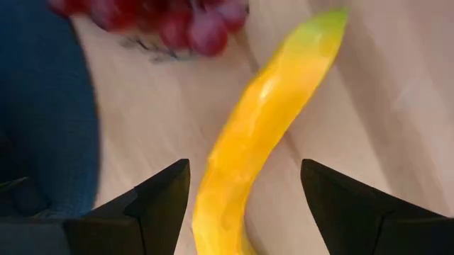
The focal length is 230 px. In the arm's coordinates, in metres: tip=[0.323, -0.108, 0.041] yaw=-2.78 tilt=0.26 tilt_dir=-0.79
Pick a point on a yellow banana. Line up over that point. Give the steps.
Yellow banana: at (262, 134)
Where the gripper would land: (250, 163)
Gap right in the image ≈ 0.006 m
Gap up in the image ≈ 0.016 m
Image right, in the arm's axes = (cos(yaw), sin(yaw)) = (cos(-2.78), sin(-2.78)) = (-0.935, -0.354)
Image up, in the arm's axes = (-sin(yaw), cos(yaw)) = (0.354, -0.935)
Move = gap right · image right + gap up · image up = 0.006 · (-0.935, -0.354) + 0.016 · (0.354, -0.935) = (0.000, -0.017) m
New position = tip + move = (0.323, -0.108) + (0.000, -0.017) = (0.323, -0.125) m
Distance to move = √(0.000² + (-0.017)²) = 0.017 m
Lined up before moving (within 0.02 m)? 0.017 < 0.02, so yes
